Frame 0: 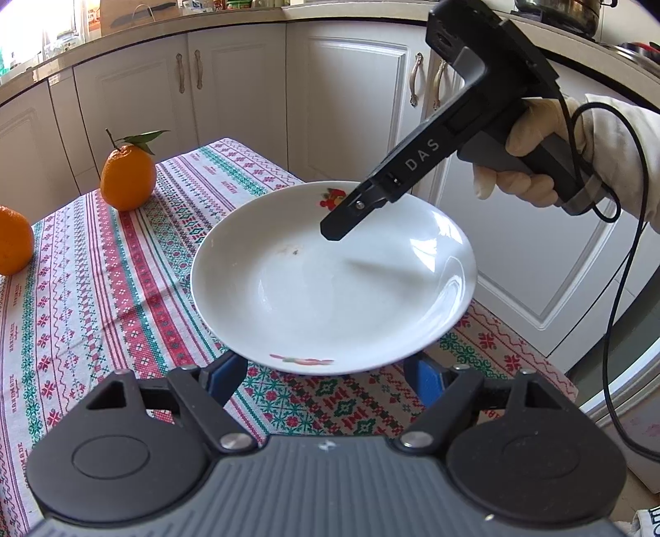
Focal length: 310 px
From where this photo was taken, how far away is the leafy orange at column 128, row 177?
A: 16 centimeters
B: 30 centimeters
B
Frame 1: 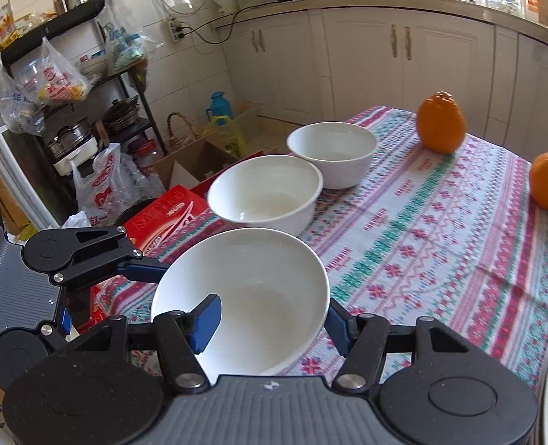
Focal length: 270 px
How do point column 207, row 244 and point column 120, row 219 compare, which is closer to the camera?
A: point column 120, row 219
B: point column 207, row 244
B
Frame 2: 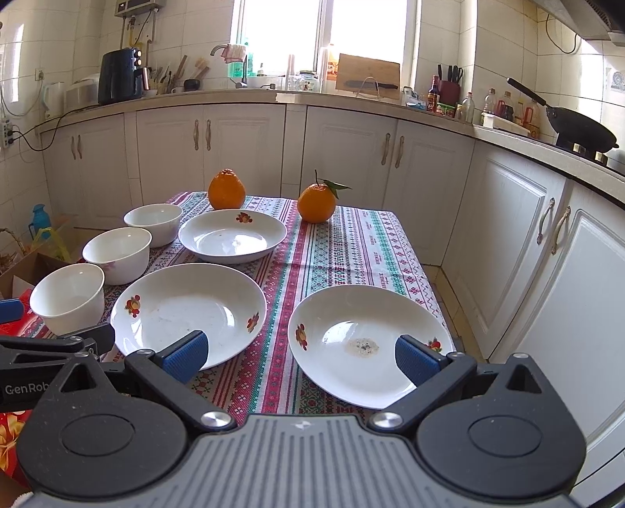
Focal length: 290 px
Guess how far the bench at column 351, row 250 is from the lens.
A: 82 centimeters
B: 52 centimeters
B
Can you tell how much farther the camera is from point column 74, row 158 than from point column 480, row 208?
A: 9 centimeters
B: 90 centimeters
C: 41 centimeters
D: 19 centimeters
D
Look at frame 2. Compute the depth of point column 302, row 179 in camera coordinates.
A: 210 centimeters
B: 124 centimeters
B
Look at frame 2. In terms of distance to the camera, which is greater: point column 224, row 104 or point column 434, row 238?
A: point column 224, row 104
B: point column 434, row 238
B
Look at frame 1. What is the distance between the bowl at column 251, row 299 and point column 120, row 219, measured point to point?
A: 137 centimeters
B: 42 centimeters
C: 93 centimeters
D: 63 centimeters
C
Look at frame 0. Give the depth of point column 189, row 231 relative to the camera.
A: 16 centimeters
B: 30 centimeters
B
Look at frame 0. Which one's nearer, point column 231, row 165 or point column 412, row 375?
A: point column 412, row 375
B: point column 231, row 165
A
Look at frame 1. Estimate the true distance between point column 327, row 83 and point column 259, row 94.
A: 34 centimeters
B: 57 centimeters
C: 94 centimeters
B
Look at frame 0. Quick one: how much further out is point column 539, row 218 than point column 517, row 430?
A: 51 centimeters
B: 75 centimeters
A
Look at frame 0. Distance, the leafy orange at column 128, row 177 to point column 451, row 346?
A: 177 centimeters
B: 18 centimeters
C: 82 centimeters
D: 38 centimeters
D
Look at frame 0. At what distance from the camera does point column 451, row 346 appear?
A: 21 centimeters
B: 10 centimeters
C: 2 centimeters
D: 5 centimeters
A
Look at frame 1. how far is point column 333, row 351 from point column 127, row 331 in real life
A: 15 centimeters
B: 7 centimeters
A
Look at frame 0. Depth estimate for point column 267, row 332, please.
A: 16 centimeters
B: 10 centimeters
A
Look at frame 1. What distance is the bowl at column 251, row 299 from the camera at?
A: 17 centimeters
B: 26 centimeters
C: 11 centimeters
A
